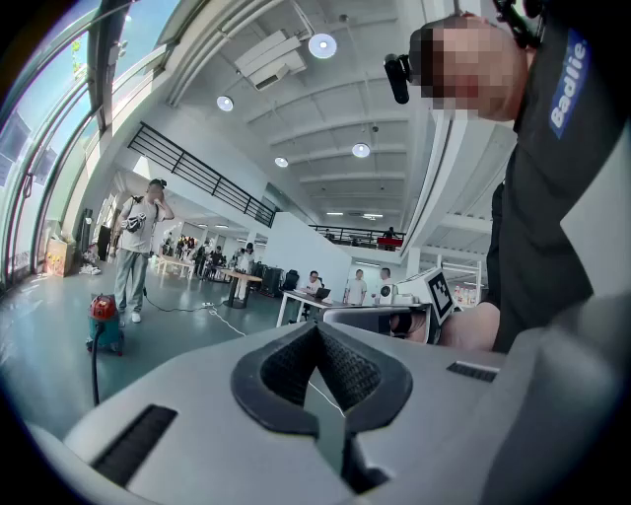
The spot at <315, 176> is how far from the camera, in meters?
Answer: 7.277 meters
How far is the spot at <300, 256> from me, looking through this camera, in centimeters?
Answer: 574.6 centimeters
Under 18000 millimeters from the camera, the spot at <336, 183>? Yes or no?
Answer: yes
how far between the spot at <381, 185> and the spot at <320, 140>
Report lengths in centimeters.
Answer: 351.4 centimeters
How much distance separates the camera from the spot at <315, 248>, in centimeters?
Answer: 561.4 centimeters
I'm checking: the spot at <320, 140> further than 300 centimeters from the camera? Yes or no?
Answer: yes
